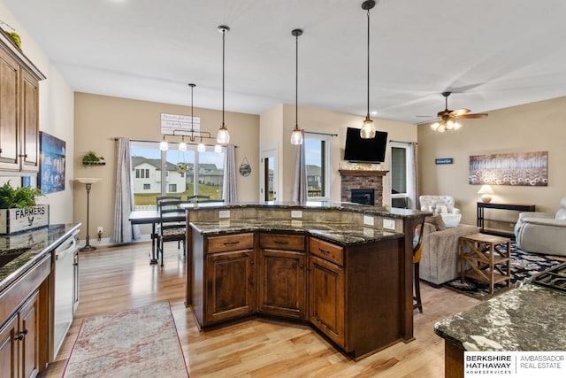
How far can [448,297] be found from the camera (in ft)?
10.6

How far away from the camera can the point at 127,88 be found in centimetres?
506

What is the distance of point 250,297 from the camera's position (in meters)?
2.65

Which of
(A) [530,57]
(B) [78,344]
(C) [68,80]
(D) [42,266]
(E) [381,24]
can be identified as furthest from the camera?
(C) [68,80]

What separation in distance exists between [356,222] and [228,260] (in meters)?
1.34

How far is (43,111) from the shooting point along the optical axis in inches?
147

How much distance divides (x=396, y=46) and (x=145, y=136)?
500cm

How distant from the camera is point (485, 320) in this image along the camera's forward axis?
893mm

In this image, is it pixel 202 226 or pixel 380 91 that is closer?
pixel 202 226

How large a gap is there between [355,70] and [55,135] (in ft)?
15.4

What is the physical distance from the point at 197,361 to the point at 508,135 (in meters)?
7.83

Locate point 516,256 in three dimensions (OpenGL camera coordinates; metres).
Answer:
(4.14, -1.19, -4.86)

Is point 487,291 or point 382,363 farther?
point 487,291

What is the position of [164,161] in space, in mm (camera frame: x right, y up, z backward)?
(-2652, 611, -6121)

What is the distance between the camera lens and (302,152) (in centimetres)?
604

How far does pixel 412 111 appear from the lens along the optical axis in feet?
21.5

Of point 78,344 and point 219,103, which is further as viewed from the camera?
point 219,103

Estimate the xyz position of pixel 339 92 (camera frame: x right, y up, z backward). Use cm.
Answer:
(107, 184, -524)

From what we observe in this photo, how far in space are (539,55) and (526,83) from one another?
1.39 meters

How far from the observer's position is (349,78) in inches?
179

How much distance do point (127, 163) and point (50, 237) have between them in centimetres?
386

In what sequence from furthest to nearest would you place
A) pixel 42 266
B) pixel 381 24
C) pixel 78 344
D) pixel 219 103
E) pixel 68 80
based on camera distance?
1. pixel 219 103
2. pixel 68 80
3. pixel 381 24
4. pixel 78 344
5. pixel 42 266

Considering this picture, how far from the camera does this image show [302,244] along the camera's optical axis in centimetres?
254
